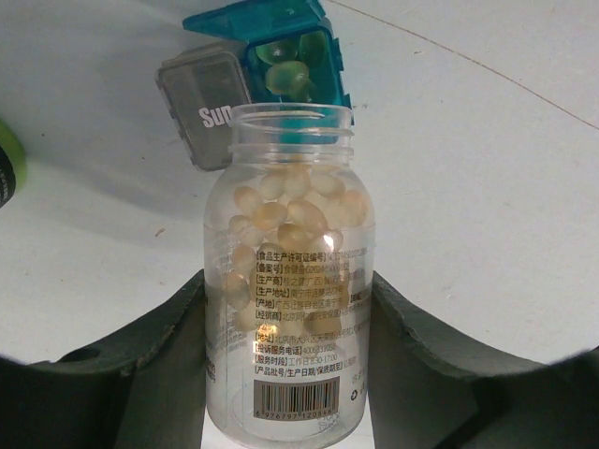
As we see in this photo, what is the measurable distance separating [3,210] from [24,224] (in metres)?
0.011

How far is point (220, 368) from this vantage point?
0.347ft

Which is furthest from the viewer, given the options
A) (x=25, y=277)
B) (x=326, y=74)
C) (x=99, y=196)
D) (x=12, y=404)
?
(x=25, y=277)

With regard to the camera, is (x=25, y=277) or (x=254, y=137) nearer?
(x=254, y=137)

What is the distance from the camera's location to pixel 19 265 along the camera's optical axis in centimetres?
21.8

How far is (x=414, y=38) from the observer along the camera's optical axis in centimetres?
13.4

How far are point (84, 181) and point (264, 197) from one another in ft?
0.395

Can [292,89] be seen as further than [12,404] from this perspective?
Yes

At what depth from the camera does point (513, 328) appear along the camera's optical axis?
219 mm

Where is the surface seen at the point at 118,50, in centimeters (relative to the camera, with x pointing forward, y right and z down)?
(14.3, -6.5, -6.3)

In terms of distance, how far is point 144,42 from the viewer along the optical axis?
0.462 feet

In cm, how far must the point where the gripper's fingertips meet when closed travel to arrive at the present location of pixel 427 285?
8.7

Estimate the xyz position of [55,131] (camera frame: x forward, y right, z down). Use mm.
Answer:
(165, -101, -39)

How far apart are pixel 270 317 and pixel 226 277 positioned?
0.60 inches

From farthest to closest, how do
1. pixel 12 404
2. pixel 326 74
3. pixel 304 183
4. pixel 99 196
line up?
pixel 99 196
pixel 326 74
pixel 304 183
pixel 12 404

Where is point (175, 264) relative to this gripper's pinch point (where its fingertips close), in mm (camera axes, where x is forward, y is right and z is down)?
(59, -62, 1)

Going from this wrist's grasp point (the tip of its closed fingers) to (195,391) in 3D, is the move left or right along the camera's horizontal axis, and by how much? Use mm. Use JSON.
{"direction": "left", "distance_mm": 23}

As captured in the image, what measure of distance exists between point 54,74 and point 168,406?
13.7 centimetres

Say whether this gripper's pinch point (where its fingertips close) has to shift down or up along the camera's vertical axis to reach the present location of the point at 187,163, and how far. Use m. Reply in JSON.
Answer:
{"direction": "up", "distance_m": 0.045}

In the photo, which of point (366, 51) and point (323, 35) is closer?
point (323, 35)

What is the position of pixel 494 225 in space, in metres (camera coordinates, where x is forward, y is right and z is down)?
(0.178, 0.086, 0.001)

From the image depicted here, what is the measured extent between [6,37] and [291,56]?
0.107 metres

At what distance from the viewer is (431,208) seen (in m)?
0.175

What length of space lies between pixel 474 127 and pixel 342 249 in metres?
0.086

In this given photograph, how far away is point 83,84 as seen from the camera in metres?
0.152

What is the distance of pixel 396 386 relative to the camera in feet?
0.269

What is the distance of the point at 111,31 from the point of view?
0.139 meters
